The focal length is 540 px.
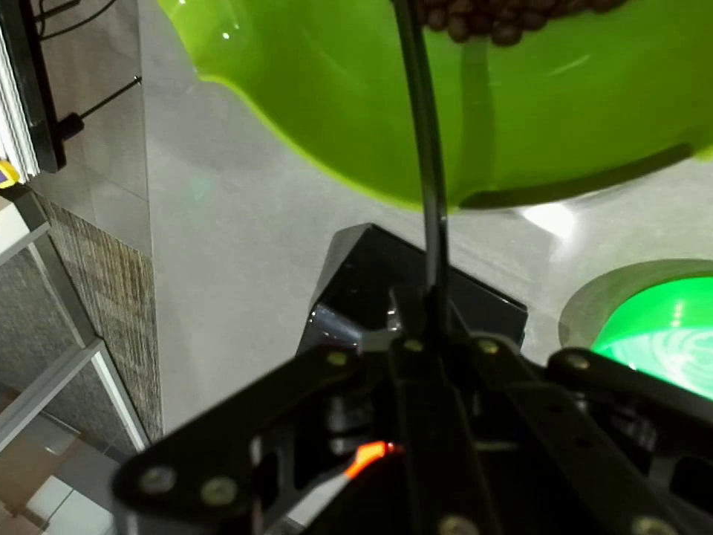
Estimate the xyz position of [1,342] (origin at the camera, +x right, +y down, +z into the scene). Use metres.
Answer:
(-2.448, 0.516, 3.626)

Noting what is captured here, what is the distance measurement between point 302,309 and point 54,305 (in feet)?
9.45

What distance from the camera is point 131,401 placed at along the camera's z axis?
360.5 cm

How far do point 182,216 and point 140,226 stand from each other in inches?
72.33

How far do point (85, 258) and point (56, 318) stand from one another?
2.169 feet

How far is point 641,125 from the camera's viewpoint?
17.8cm

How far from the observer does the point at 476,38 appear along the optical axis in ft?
0.71

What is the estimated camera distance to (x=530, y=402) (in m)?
0.10

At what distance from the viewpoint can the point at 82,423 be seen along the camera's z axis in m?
4.09

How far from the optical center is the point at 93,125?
1812 mm

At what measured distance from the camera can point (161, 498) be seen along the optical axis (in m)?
0.08

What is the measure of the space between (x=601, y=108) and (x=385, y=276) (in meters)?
0.14

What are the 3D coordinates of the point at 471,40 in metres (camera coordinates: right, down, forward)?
(0.045, -0.089, 0.216)

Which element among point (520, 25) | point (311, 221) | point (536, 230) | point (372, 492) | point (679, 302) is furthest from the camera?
point (311, 221)

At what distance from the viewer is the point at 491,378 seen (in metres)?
0.12

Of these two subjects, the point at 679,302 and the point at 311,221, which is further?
the point at 311,221

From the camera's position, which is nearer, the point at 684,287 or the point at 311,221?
the point at 684,287

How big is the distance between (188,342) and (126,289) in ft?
7.12

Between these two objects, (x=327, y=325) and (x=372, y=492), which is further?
(x=327, y=325)

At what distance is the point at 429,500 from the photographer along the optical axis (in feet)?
0.24

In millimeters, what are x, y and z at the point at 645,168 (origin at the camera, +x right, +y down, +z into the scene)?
(85, -29, 165)

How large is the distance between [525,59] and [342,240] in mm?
165

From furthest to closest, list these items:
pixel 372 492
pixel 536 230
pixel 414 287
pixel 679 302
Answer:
1. pixel 536 230
2. pixel 679 302
3. pixel 414 287
4. pixel 372 492
